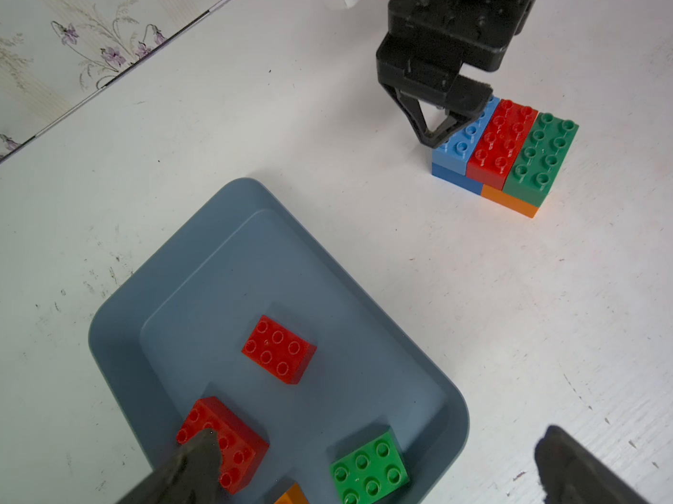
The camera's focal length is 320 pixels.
With respect to the gripper's fingertips, which is farther: the dark blue brick at pixel (453,174) or the green brick at pixel (368,473)?
the dark blue brick
In the wrist camera image, does the orange base brick at pixel (511,201) need to be moved right or left to be at the green brick at pixel (368,473)?
left
Consider the red brick at pixel (278,349). Is the light blue brick at pixel (463,142) to its right or its left in the image?
right
The gripper should line up with the light blue brick at pixel (463,142). Does that mean moving down or up in the image?
up
